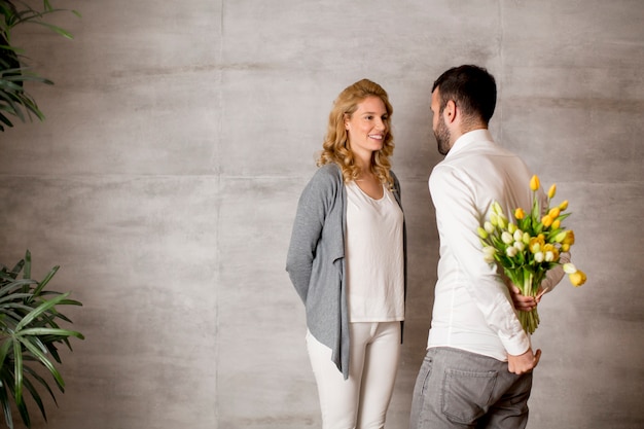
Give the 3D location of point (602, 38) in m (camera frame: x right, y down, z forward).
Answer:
(1.44, -0.90, 2.97)

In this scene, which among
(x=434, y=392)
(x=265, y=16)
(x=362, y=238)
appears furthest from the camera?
(x=265, y=16)

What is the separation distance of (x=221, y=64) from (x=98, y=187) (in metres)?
0.87

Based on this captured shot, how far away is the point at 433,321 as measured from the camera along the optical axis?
170cm

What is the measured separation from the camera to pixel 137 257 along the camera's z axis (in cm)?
289

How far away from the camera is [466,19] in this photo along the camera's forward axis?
291 centimetres

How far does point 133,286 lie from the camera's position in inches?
114

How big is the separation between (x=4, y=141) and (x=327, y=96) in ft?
5.35

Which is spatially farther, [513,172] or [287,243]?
[287,243]

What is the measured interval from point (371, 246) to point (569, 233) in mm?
769

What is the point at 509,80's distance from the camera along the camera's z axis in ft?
9.64

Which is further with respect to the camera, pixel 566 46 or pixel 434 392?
pixel 566 46

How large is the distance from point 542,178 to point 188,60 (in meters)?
1.88

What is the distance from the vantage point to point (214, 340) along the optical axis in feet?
9.52

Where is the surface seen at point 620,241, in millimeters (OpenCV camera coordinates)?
(1547, 138, 2998)

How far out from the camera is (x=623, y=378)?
302cm

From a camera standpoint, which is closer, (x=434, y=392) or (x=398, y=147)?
(x=434, y=392)

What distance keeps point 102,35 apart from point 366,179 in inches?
63.4

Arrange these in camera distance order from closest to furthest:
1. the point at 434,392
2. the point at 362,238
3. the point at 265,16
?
the point at 434,392, the point at 362,238, the point at 265,16

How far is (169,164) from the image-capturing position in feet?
9.46

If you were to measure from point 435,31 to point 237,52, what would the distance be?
100 cm

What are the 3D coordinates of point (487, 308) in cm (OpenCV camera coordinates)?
(43, 24, 150)

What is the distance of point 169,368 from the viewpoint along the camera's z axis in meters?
2.91
